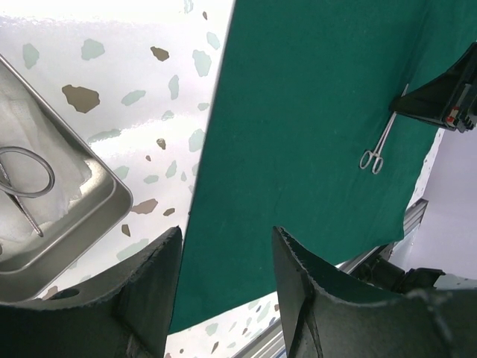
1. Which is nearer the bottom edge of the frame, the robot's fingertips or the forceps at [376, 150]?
The robot's fingertips are closer to the bottom edge than the forceps at [376, 150].
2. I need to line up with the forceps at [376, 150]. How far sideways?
Close to 219 millimeters to the right.
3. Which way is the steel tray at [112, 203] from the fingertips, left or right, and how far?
Close to 79 millimeters to the left.
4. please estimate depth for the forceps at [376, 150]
The forceps at [376, 150] sits about 453 millimeters away.
